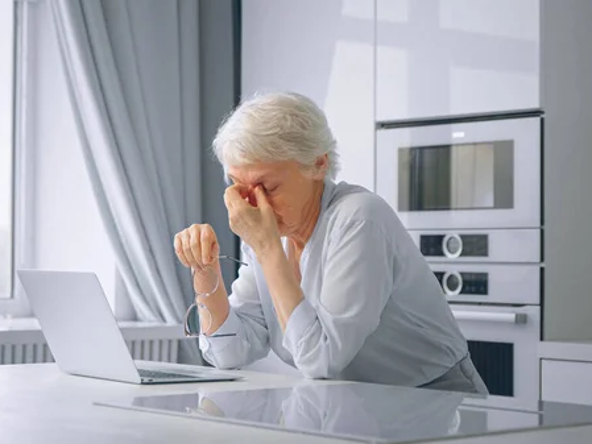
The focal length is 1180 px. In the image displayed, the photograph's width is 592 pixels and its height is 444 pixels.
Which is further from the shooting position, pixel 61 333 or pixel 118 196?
pixel 118 196

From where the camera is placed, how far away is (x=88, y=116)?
13.0 ft

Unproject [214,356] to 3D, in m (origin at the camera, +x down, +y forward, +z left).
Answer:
(0.29, 2.50, 0.17)

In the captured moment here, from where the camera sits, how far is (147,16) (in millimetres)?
4166

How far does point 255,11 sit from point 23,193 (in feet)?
3.48

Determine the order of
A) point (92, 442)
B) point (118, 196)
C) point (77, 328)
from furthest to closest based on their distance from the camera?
point (118, 196) > point (77, 328) > point (92, 442)

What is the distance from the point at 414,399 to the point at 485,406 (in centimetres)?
12

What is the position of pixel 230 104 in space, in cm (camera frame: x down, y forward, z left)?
(-43, 429, 24)

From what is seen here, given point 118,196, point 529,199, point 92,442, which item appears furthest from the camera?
point 118,196

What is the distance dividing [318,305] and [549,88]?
136cm

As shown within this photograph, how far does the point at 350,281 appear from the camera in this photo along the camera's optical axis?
2.24 m

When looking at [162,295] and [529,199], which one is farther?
[162,295]

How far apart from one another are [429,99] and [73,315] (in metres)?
1.66

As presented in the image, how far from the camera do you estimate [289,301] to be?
2.26 meters

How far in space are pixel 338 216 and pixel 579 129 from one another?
4.25 feet

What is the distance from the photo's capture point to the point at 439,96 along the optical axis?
3.54m

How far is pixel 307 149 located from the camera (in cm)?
246

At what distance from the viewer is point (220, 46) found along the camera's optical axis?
434cm

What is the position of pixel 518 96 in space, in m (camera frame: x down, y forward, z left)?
(-0.36, 3.35, -0.64)

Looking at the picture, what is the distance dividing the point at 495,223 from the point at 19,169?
1798 millimetres

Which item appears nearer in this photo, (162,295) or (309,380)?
(309,380)

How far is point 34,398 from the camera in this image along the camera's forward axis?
1.91 m

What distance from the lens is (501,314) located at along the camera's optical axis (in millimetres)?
3377
